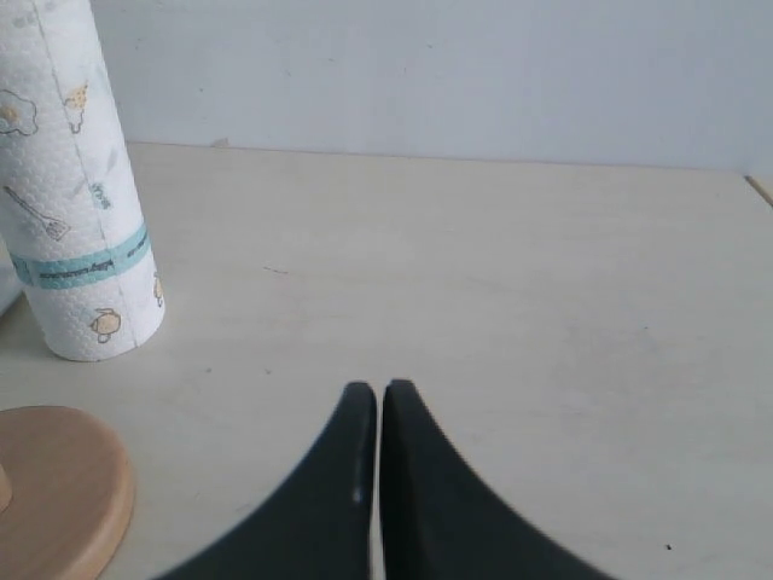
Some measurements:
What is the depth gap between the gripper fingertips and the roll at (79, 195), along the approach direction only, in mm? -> 240
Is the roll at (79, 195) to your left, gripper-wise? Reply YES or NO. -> YES
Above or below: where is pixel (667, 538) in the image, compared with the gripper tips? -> below
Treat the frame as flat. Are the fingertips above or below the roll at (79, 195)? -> below
